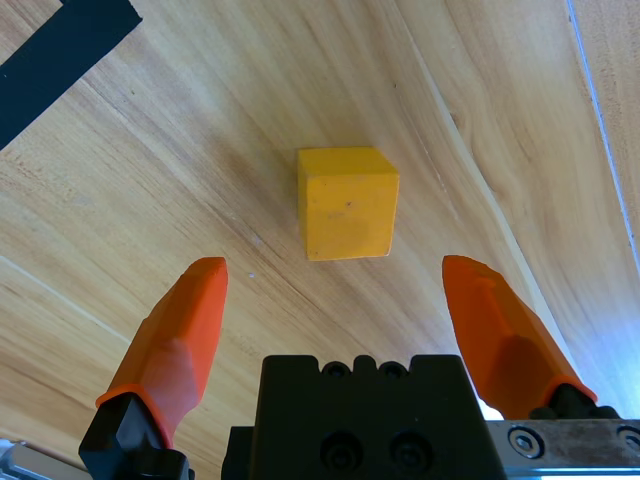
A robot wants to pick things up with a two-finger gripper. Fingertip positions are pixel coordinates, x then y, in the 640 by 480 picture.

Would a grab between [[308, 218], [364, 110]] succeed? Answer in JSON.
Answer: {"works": false, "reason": "finger_hits_object"}

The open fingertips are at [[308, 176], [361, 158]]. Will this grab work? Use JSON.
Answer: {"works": false, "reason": "too_narrow"}

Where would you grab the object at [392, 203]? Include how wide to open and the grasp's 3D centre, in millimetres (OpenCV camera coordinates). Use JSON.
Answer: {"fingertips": [[263, 212], [411, 196]], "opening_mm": 75, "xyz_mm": [10, -22, 196]}

